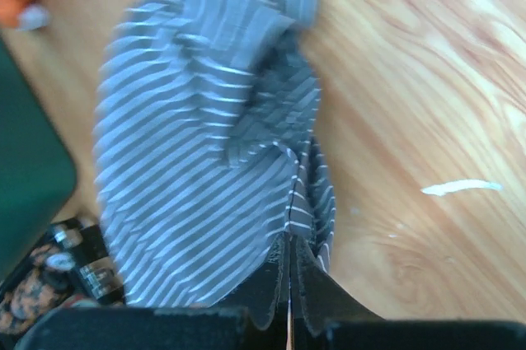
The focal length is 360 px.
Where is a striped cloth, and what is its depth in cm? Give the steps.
Location: (213, 183)
Edges: (97, 160), (315, 139)
Size in the image = √((315 − 97)² + (160 − 139)²) = 219 px
Physical size ≈ 11.2 cm
Depth = focal length × physical size ÷ size in the image = 360 × 11.2 ÷ 219 = 18.4 cm
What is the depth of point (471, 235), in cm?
17.5
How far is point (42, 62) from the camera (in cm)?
30.2
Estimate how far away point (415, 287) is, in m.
0.20
